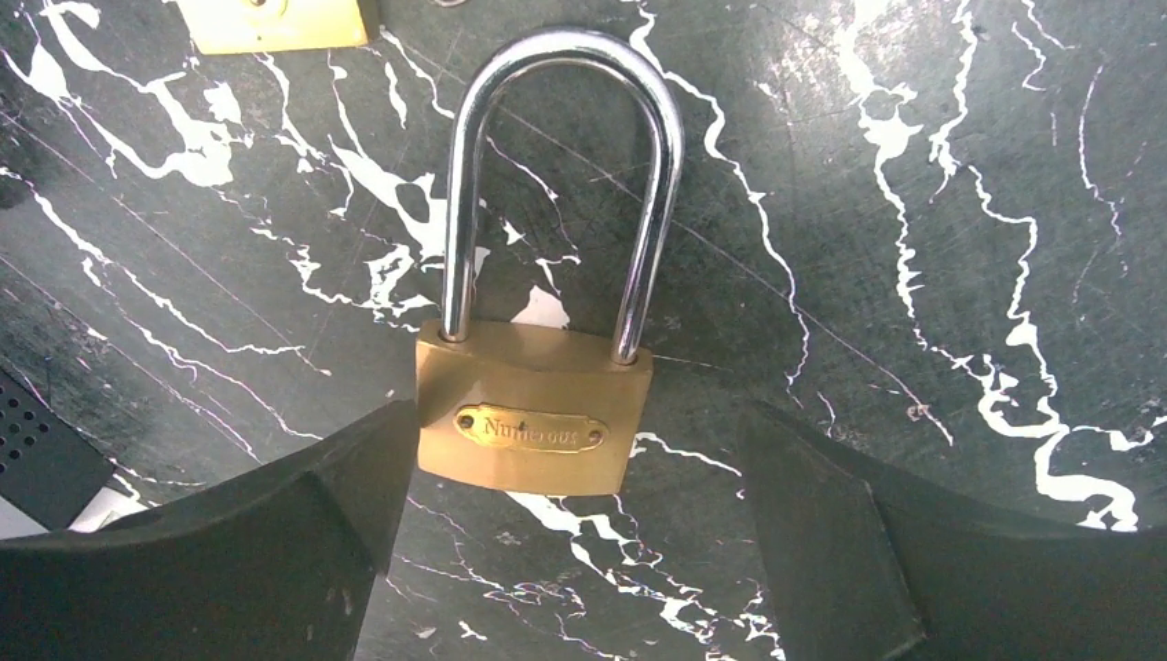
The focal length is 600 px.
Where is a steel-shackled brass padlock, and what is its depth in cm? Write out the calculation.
Pixel: (533, 393)
Opposite edges: (447, 246), (654, 276)
Size in the image = sqrt((654 - 447)^2 + (276 - 246)^2) = 209 px
True size ≈ 4.7 cm
Distance = focal length * true size / size in the image = 600 * 4.7 / 209 = 13.5 cm
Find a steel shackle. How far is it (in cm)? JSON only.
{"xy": [560, 44], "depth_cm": 11.0}
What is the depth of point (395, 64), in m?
0.116
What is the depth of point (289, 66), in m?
0.116
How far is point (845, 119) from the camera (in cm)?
12.1
